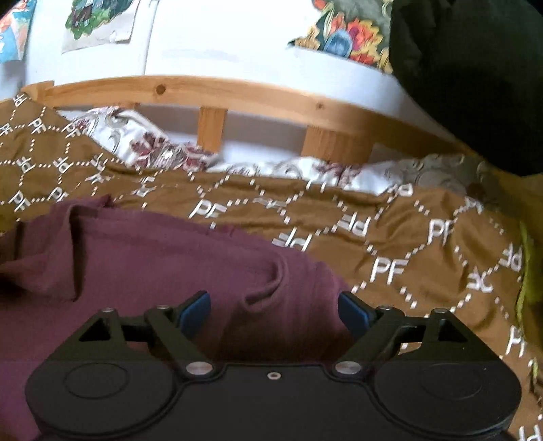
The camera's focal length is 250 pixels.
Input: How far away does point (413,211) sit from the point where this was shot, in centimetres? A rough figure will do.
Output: It's about 24 centimetres away.
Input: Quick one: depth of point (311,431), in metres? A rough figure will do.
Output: Maybe 0.04 metres.
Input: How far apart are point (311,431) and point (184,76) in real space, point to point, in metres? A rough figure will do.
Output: I'd say 0.48 metres.
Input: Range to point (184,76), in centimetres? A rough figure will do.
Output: Estimated at 36 centimetres.
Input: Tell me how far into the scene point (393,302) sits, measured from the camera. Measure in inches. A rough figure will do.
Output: Roughly 8 inches.
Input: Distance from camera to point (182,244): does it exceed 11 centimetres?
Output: yes
